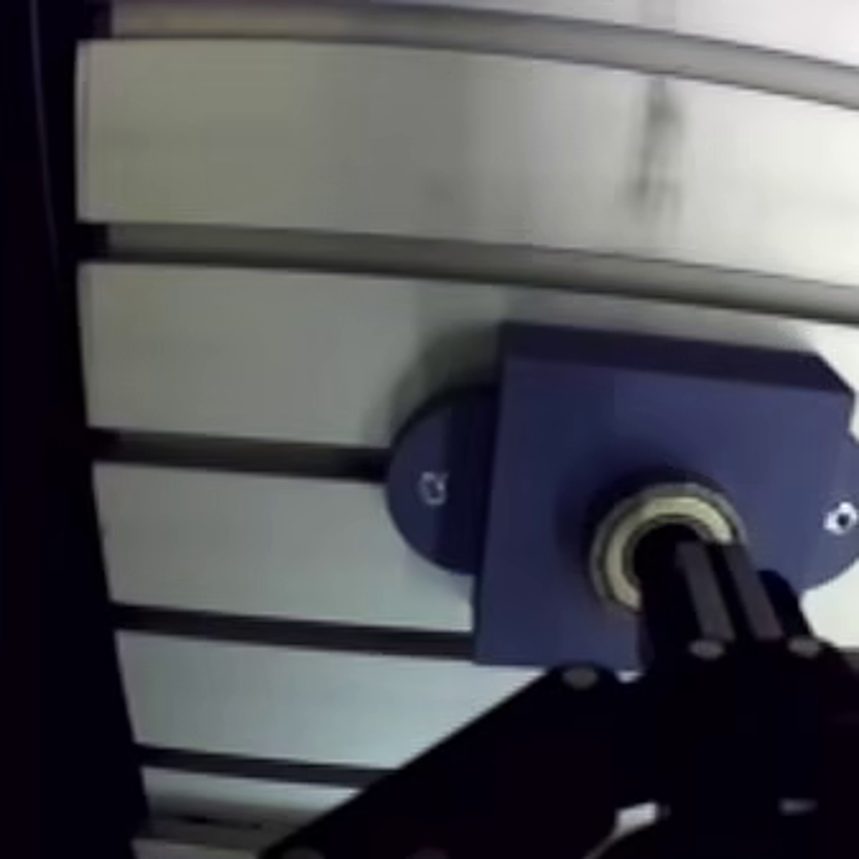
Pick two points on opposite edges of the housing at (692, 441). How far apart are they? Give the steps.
Physical span ≈ 10.1 cm
Endpoints: (426, 559), (839, 377)
Apparent span = √((839 - 426)² + (559 - 377)²) = 451 px
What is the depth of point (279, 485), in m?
0.227
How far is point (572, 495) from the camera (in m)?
0.204
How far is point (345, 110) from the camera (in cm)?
18.8
